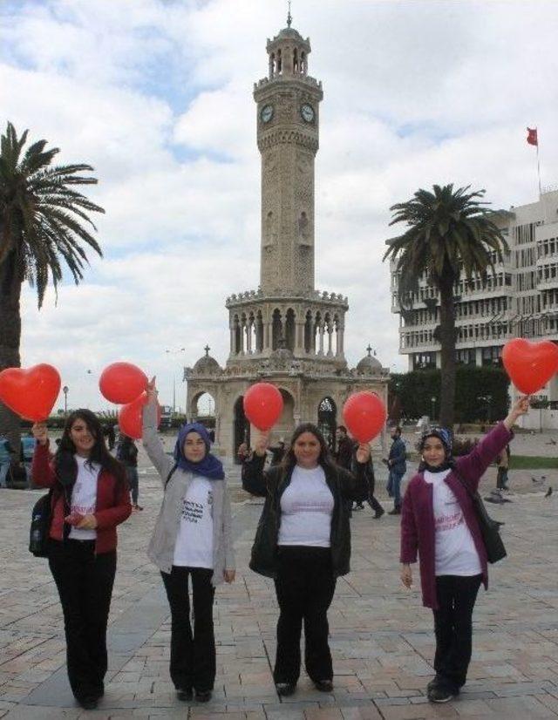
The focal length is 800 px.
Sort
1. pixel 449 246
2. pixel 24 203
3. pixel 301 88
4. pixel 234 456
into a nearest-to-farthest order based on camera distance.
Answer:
pixel 24 203, pixel 449 246, pixel 234 456, pixel 301 88

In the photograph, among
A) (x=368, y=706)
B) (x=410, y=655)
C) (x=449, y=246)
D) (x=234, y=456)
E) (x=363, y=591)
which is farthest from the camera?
(x=234, y=456)

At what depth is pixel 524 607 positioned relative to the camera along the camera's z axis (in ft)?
28.2

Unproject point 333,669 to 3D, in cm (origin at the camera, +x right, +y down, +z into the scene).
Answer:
(44, 247, 637)

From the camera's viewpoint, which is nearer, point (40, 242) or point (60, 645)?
point (60, 645)

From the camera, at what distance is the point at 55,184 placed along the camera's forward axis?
26.5 meters

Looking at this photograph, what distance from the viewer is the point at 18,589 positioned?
9508 millimetres

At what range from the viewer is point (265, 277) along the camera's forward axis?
178 ft

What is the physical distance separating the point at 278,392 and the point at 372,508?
11.2 meters

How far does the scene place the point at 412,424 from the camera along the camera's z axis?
7600cm

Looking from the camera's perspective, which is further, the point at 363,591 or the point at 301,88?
the point at 301,88

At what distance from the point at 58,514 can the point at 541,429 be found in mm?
71055

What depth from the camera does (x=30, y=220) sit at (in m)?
24.9

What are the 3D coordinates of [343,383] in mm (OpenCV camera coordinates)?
(4216, 1500, 51688)

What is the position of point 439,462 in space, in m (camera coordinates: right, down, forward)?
(1.18, 0.75, 5.82)

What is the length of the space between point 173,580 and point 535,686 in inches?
110

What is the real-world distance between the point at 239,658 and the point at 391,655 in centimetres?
129

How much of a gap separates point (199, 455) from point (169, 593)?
1.00 meters

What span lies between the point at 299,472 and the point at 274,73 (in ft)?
177

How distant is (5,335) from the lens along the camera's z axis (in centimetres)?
2520

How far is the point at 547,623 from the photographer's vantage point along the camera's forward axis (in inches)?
312

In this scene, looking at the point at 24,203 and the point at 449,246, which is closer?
the point at 24,203

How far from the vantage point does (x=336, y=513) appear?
575cm
